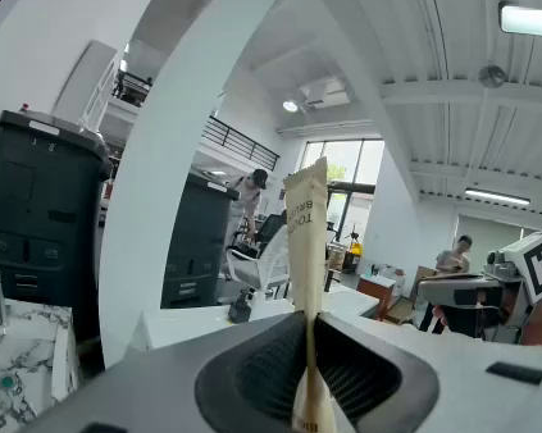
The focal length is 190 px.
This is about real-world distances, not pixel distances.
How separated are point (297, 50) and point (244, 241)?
456.7 cm

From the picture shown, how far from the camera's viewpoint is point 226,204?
117.4 cm

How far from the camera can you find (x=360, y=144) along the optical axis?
18.936 ft

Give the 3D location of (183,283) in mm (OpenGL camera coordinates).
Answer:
(-485, -362, -1016)

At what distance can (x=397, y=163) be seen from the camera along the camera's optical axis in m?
2.77

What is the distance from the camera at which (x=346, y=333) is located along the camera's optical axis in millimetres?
75

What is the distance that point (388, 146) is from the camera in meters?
2.40

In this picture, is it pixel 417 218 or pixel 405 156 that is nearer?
pixel 405 156

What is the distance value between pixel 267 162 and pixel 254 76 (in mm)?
3122

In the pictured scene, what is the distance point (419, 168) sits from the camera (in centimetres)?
283.9

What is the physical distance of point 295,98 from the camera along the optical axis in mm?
5900

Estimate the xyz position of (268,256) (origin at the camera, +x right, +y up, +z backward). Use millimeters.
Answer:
(-23, -311, -1481)

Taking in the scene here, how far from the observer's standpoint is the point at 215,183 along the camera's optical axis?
99.2 centimetres

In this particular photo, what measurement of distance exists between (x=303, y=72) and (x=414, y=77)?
4.17 meters

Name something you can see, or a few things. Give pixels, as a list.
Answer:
- slim tan carton [308, 229]

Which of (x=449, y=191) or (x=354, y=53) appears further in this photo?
(x=449, y=191)

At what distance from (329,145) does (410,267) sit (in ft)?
16.13

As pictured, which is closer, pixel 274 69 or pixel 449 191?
pixel 449 191
